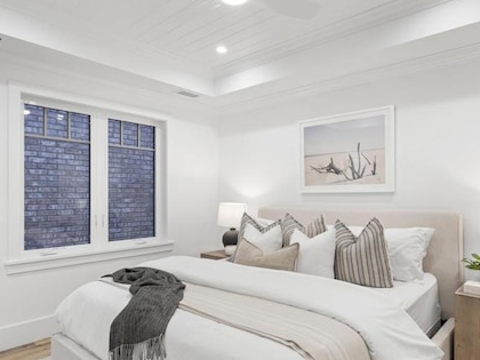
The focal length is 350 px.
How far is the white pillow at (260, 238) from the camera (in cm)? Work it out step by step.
Endpoints: (243, 237), (282, 237)
Real span ≈ 35.7 cm
Span in pixels = 282 - 243 = 39 px
Depth = focal length · real span / span in pixels = 350 · 35.7 / 39 = 320.4 cm
